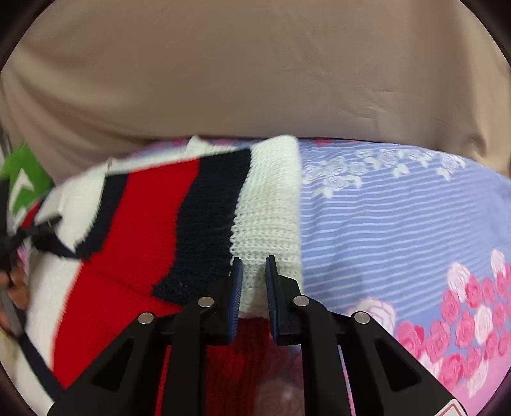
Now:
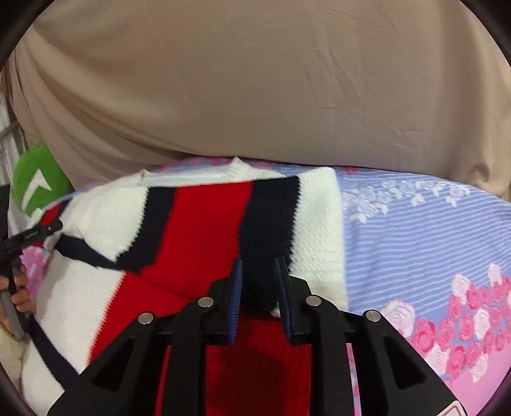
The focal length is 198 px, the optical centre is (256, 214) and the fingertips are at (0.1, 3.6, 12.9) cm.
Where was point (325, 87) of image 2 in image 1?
[281, 47]
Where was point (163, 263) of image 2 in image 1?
[110, 250]
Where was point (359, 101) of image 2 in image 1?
[321, 60]
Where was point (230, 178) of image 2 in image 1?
[182, 157]
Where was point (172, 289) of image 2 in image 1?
[113, 277]
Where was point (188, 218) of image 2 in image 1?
[134, 203]
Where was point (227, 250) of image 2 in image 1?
[168, 234]
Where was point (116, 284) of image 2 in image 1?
[74, 274]
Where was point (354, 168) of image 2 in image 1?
[326, 139]
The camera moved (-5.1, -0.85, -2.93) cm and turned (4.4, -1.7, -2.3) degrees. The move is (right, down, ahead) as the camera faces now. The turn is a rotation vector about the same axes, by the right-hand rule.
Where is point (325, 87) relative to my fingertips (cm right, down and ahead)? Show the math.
Match in image 1: (281, 47)
Lens distortion: too large to triangulate
Depth by eye ≈ 21.4 cm
Right of the camera ≈ 9.3 cm
Down from the camera ≈ -17.0 cm
From the fingertips = (right, down, depth) - fingertips = (9.3, -17.0, 21.4) - (0.1, 3.6, 12.9) = (9.2, -20.6, 8.5) cm
Between the fingers? no
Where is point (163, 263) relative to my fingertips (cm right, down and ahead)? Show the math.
Match in image 1: (110, 250)
Lens distortion: too large to triangulate
Depth by eye ≈ 19.1 cm
Right of the camera ≈ -10.0 cm
Down from the camera ≈ 5.3 cm
From the fingertips = (right, down, depth) - fingertips = (-10.0, 5.3, 19.1) - (0.1, 3.6, 12.9) = (-10.1, 1.7, 6.2) cm
Between the fingers? no
